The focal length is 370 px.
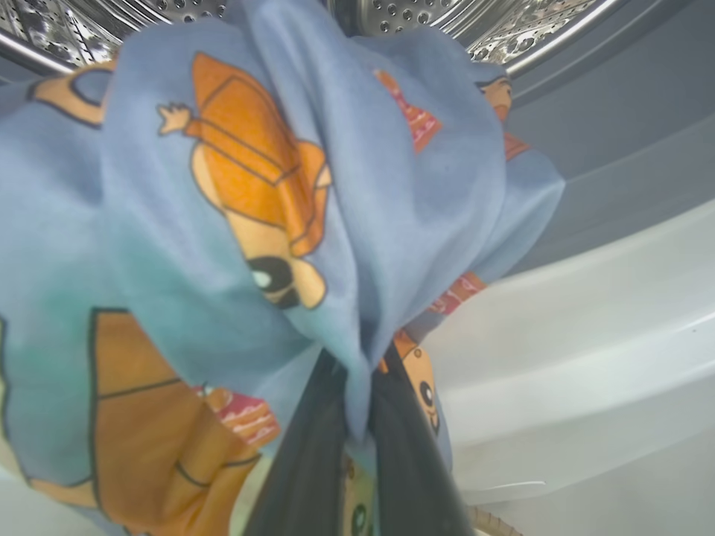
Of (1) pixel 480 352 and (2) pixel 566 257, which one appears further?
(1) pixel 480 352

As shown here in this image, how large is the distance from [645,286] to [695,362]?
0.147 ft

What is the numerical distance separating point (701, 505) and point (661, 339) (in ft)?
1.58

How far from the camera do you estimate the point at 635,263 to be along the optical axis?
0.369ft

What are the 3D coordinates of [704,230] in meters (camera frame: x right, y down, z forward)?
(0.105, -0.012, 0.104)

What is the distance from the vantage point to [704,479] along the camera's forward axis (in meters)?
0.42

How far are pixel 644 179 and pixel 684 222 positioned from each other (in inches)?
1.17

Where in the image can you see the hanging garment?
[227,222]

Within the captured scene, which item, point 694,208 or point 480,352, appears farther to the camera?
point 480,352

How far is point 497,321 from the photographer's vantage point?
129mm

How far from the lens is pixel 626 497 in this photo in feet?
1.29

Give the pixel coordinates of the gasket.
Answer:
[637,126]

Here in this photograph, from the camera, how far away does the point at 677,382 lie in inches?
5.25

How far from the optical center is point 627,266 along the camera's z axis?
0.11 m

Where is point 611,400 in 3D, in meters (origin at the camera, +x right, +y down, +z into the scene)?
(0.104, 0.054, 0.141)

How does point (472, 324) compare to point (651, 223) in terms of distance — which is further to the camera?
point (472, 324)

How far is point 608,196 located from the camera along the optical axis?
93 millimetres

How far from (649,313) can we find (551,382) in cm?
4.5

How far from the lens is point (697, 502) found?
15.76 inches
